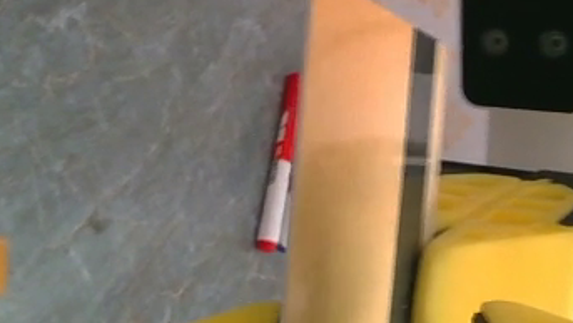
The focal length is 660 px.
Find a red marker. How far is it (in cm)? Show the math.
Location: (271, 226)
Opposite edges: (266, 251), (298, 74)
Size in the image = sqrt((298 - 266)^2 + (251 - 74)^2) = 180 px
Physical size: about 14.5 cm
Depth = focal length * physical size / size in the image = 660 * 14.5 / 180 = 53.2 cm
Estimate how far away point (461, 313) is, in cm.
11.7
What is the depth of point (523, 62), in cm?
20.2
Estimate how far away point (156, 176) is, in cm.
36.8
